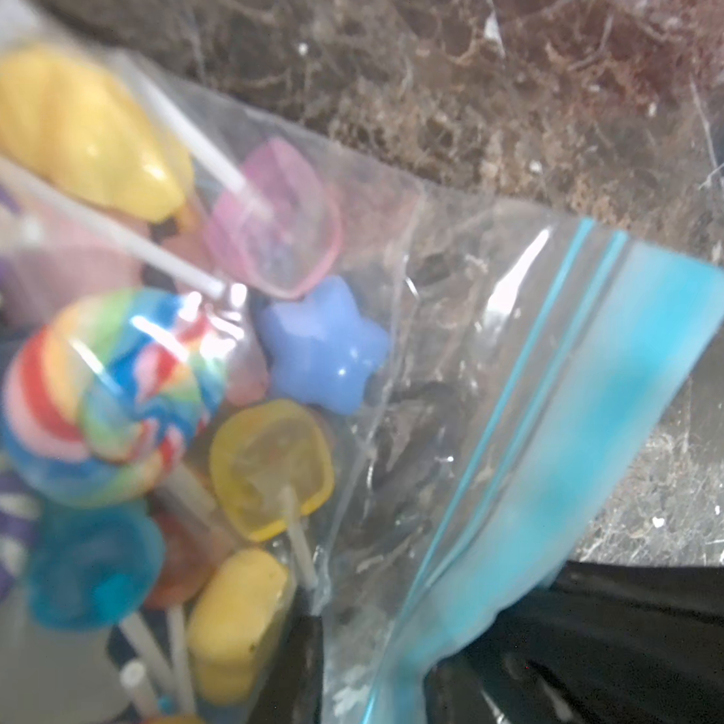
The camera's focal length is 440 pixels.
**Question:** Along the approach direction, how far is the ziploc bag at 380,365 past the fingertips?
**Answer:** 2.4 centimetres

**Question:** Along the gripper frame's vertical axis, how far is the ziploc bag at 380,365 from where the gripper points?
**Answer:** up: 5.0 centimetres

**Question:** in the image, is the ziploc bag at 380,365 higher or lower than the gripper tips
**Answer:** higher

